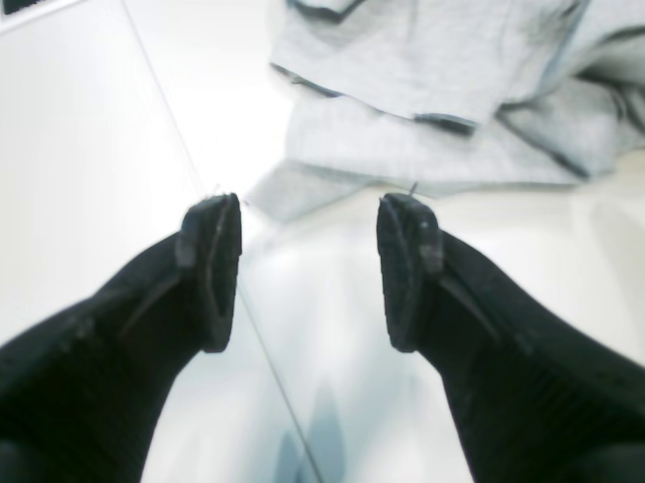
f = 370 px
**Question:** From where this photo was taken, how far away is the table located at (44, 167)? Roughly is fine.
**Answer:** Looks like 0.25 metres.

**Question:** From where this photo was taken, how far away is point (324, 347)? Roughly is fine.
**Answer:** Looks like 0.21 metres.

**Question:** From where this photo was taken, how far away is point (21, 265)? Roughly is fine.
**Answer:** Looks like 0.22 metres.

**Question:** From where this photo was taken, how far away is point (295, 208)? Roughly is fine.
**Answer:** Looks like 0.23 metres.

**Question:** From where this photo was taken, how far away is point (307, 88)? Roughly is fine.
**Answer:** Looks like 0.26 metres.

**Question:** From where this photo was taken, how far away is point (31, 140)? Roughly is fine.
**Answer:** Looks like 0.25 metres.

